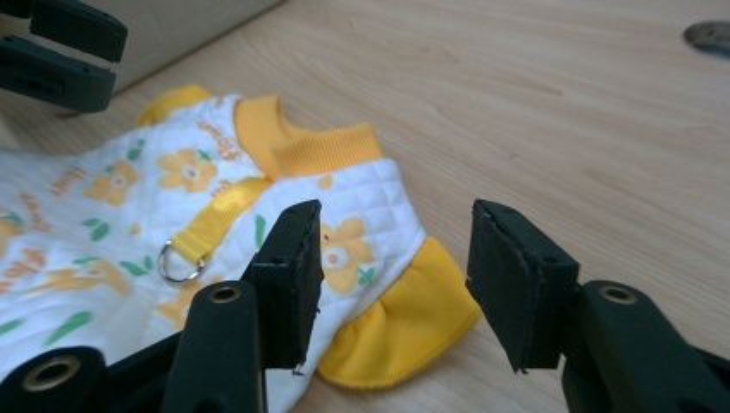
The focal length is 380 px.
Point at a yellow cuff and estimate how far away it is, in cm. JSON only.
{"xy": [424, 314], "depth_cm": 13.7}
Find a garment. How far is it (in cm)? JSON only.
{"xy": [95, 207], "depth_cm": 19.2}
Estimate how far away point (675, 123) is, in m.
0.200
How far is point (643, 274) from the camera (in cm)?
15.1
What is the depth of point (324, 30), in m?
0.309
